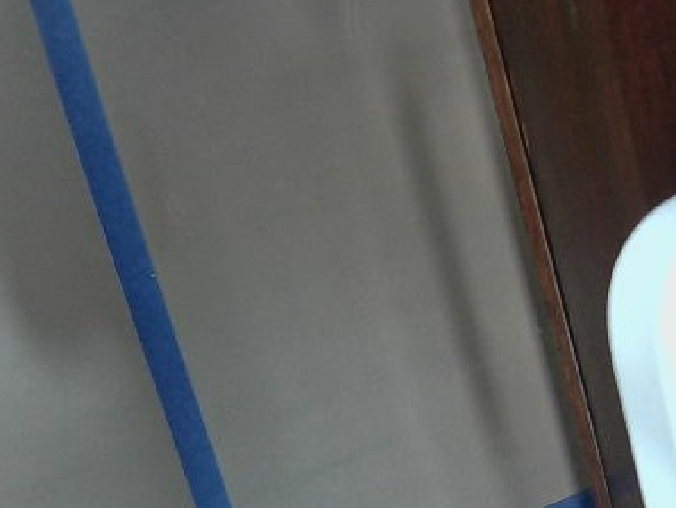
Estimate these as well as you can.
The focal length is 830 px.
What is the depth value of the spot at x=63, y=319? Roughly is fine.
approximately 24 cm
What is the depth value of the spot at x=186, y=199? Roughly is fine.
approximately 25 cm
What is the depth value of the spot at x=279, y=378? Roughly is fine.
approximately 26 cm
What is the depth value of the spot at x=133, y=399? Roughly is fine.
approximately 25 cm
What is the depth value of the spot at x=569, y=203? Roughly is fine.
approximately 24 cm
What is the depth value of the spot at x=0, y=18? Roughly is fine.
approximately 23 cm
